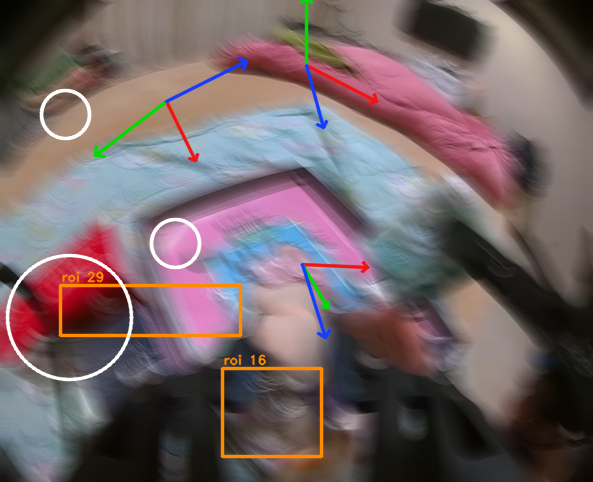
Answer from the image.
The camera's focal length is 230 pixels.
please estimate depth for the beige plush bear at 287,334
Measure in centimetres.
9.4

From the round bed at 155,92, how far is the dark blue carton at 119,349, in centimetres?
85.3

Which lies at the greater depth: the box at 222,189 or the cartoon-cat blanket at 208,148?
cartoon-cat blanket

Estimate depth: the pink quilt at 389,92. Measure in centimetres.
54.9

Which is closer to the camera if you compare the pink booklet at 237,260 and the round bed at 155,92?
pink booklet

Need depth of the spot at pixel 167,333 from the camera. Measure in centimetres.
14.7

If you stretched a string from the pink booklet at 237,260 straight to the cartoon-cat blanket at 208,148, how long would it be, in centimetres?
24.5

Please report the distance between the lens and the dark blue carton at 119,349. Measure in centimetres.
10.9

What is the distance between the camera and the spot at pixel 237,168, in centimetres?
32.3

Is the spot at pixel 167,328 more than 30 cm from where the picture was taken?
No

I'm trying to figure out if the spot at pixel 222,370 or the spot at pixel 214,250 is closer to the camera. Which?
spot at pixel 222,370

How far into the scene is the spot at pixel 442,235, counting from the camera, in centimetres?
9.8

